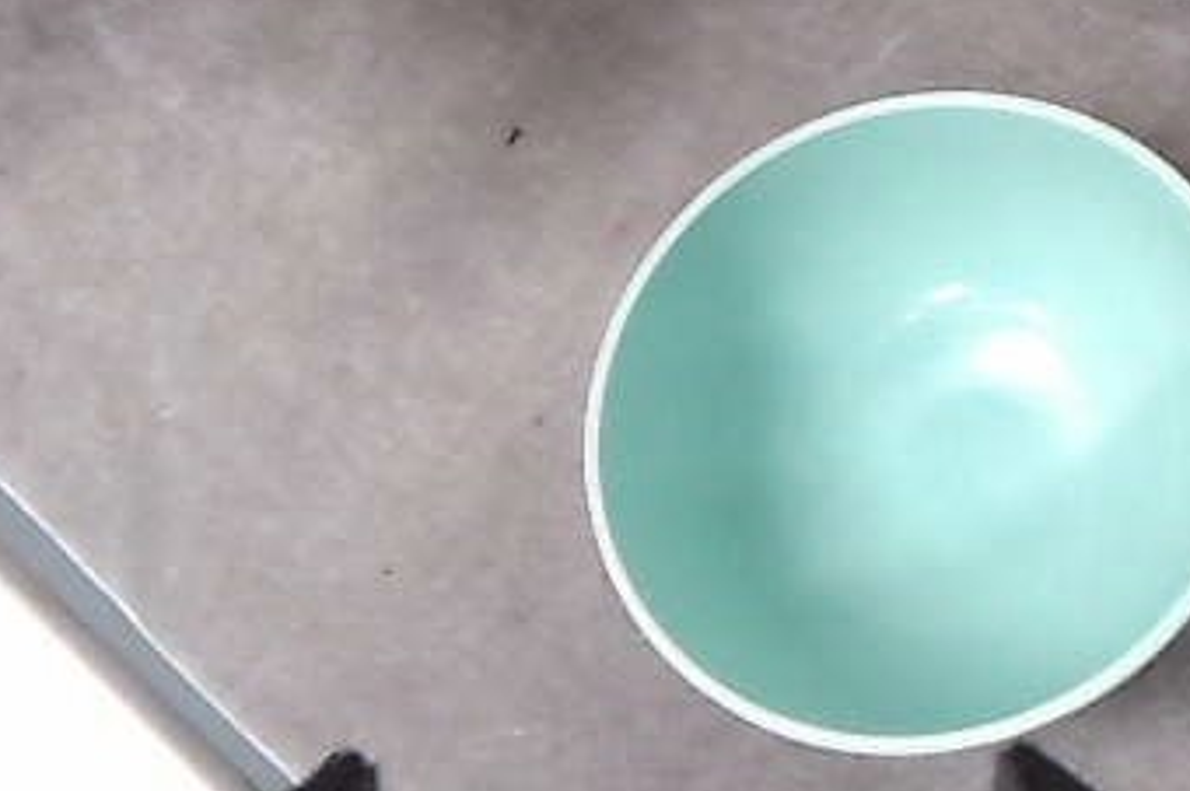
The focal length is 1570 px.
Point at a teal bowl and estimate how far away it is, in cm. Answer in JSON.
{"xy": [929, 411], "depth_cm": 32.7}
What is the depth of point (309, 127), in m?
0.423
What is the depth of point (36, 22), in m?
0.479
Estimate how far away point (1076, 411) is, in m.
0.314
